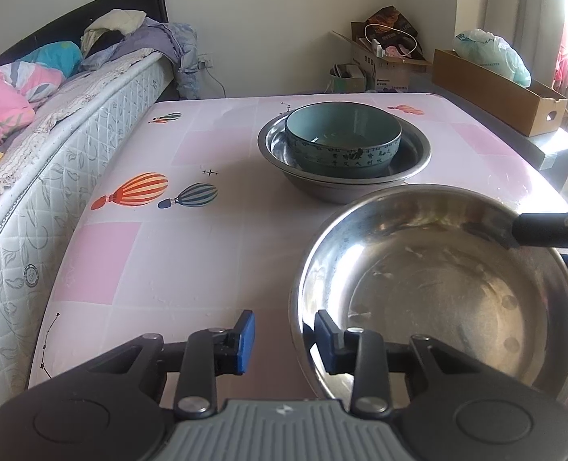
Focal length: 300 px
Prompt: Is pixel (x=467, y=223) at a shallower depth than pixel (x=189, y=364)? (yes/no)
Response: No.

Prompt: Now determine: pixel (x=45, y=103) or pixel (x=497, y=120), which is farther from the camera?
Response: Pixel (x=45, y=103).

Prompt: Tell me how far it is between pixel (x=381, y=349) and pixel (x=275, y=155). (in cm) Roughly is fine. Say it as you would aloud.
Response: Twenty-two centimetres.

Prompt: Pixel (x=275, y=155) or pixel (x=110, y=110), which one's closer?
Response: Pixel (x=275, y=155).

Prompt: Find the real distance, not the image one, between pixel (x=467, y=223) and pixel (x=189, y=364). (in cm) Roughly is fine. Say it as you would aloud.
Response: Twenty-two centimetres.

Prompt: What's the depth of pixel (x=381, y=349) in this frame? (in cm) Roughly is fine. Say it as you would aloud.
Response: Eight centimetres.

